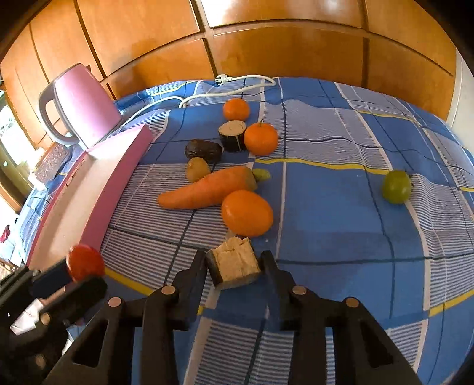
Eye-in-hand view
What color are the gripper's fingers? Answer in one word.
Black
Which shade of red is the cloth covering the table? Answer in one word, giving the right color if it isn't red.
Blue
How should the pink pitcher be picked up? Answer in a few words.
By its handle, kept upright
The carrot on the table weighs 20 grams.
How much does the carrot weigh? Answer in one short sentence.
The carrot weighs 20 grams.
Find the depth of the kiwi at pixel (198, 169). Report lengths in millimetres.
172
